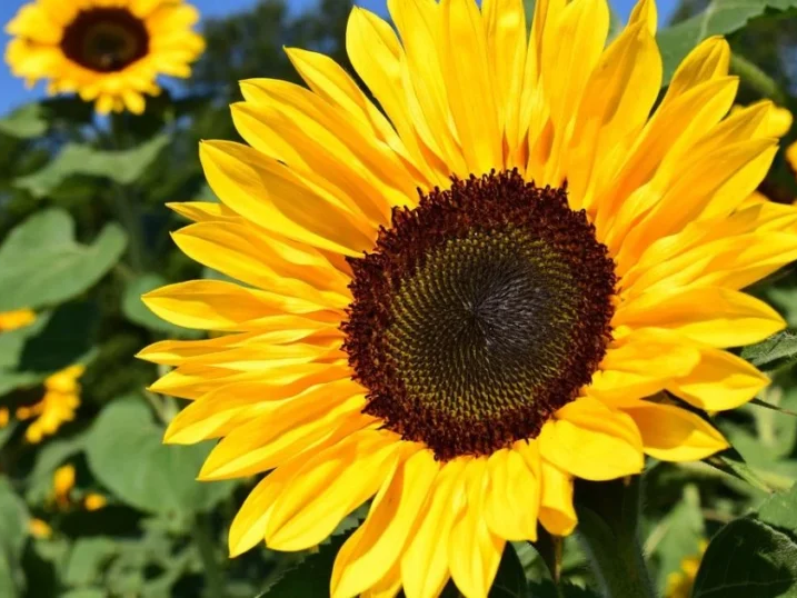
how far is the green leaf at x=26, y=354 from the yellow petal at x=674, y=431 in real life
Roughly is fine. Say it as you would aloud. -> Six hundred forty-seven millimetres
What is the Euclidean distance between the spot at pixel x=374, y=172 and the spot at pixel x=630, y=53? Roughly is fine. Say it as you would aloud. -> One hundred twelve millimetres
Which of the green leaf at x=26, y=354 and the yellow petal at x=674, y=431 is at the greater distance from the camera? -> The green leaf
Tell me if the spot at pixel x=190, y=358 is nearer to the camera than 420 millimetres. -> No
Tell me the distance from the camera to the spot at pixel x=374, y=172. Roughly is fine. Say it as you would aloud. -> Six hundred fifty-five millimetres
